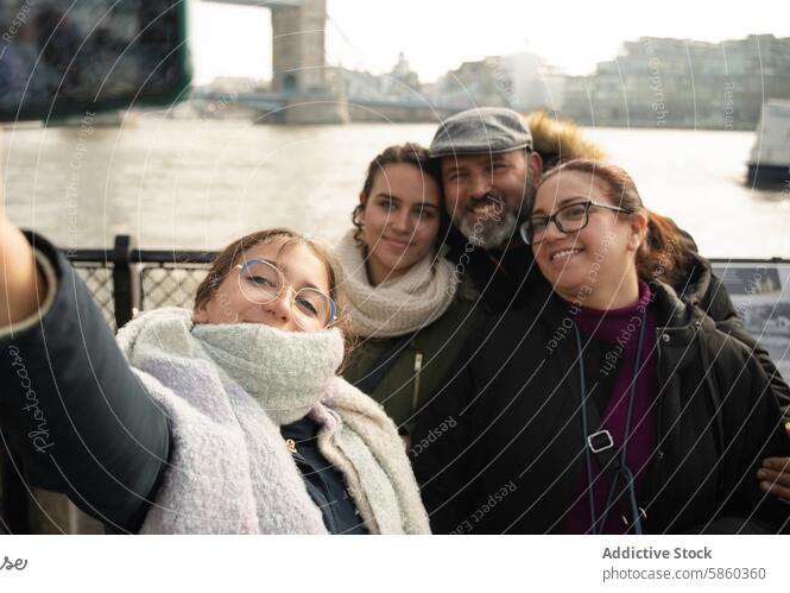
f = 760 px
[request] What's the span of the black-framed eyeglasses near (563, 220) along its longest direction?
[reply] 6.3 inches or so.
[request] Give me the direct distance from the black-framed eyeglasses near (563, 220) to the white knit scarf near (247, 436).
[reply] roughly 20.9 inches
[request] From where the camera stands, is the black-framed eyeglasses near (563, 220) or the white knit scarf near (247, 436) closer?
[reply] Should be the white knit scarf.
